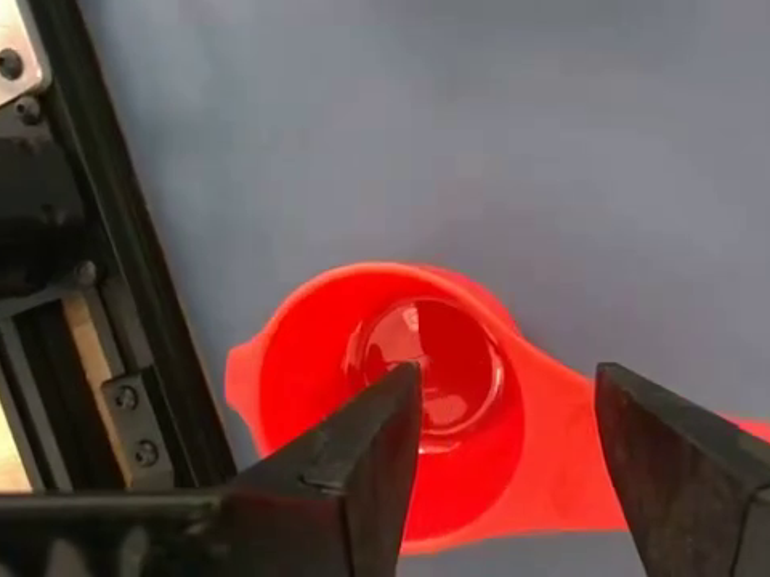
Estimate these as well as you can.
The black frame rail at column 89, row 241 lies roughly 15.6cm from the fingertips.
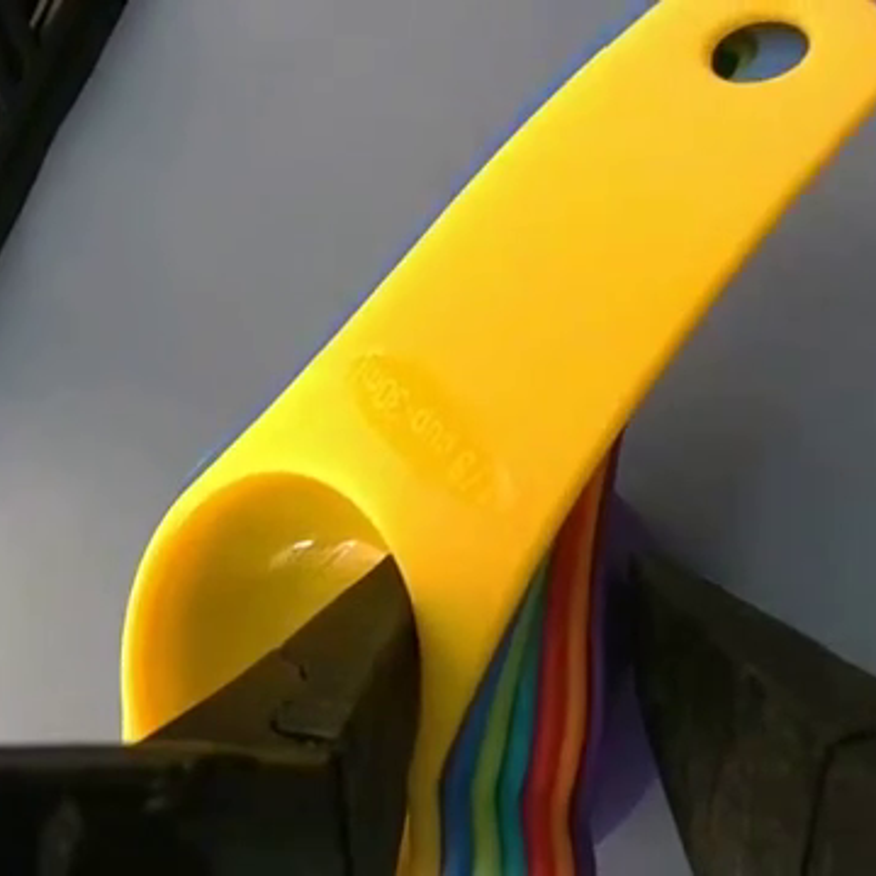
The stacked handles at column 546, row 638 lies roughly 1.2cm from the fingertips.
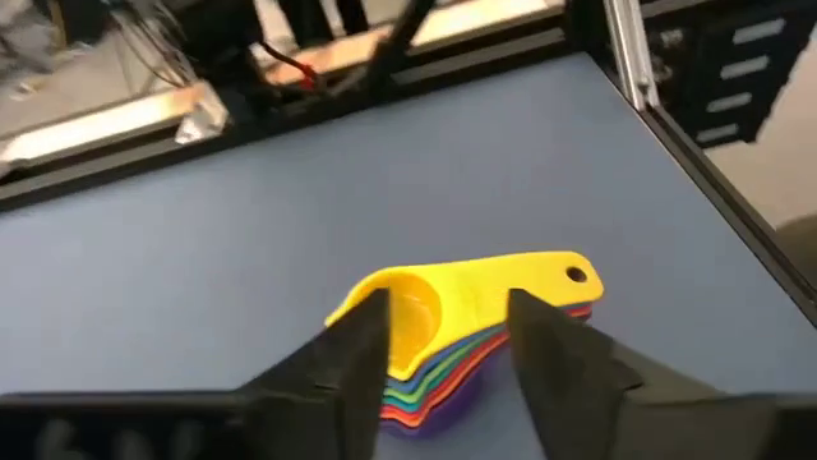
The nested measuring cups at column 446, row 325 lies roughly 8.2cm from the fingertips.
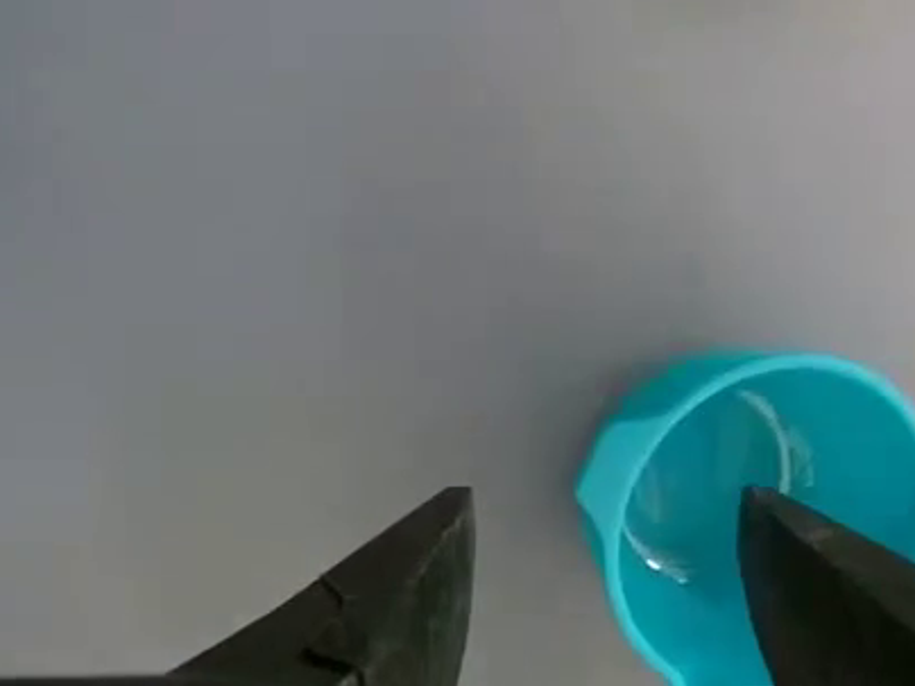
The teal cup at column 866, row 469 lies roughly 7.9cm from the fingertips.
